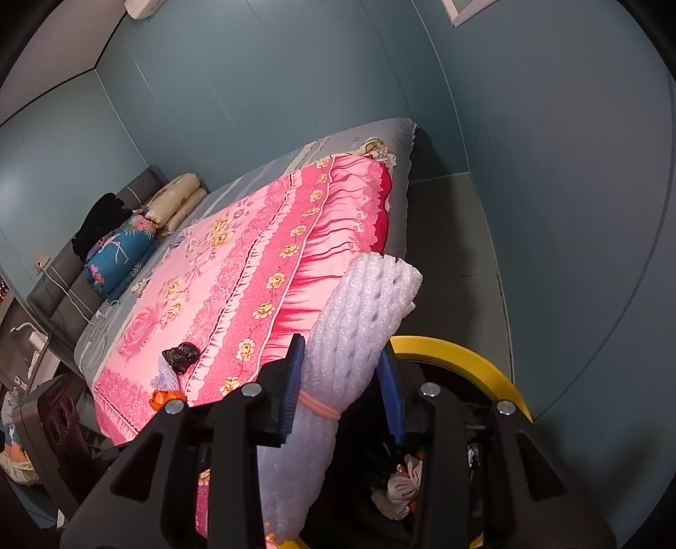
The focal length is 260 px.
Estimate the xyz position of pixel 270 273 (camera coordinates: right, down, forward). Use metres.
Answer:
(-0.161, -0.002, 0.592)

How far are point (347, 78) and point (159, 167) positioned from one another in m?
2.04

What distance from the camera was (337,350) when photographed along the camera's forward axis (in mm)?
102

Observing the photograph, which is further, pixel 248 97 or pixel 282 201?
pixel 248 97

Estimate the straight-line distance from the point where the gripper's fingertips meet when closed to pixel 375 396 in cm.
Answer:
20.9

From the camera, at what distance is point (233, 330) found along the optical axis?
512 millimetres

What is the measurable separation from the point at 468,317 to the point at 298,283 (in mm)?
610

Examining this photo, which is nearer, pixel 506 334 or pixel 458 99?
pixel 506 334

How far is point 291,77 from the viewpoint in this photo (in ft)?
4.10

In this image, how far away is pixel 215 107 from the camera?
1.48 metres

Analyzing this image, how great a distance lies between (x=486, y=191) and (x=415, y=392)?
1.14m

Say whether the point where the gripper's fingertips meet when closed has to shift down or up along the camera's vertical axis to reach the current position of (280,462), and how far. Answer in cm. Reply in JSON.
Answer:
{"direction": "down", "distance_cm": 4.1}

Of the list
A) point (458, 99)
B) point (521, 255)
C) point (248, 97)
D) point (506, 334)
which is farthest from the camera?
point (248, 97)

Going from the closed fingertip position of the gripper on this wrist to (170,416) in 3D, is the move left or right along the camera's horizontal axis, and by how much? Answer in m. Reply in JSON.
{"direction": "left", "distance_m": 0.052}

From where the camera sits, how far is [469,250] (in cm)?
101.2

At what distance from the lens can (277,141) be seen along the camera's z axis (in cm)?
162.6

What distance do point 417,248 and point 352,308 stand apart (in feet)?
3.65

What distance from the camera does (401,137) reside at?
1.08 meters

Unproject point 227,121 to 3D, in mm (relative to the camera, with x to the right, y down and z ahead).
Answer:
(-833, -1138, 1564)

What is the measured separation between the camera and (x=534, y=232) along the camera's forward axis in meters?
0.40

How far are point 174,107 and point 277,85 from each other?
1.00m

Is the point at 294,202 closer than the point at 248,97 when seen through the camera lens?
Yes

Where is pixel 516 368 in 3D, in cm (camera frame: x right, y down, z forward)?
(51.0, 27.2, 58.4)

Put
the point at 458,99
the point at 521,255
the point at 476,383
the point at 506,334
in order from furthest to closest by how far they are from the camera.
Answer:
the point at 458,99 → the point at 506,334 → the point at 521,255 → the point at 476,383

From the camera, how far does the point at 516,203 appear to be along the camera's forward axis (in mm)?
503

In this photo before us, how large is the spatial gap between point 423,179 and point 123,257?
2066 mm

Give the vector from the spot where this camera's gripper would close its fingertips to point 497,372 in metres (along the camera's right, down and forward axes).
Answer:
(0.139, 0.051, 0.059)
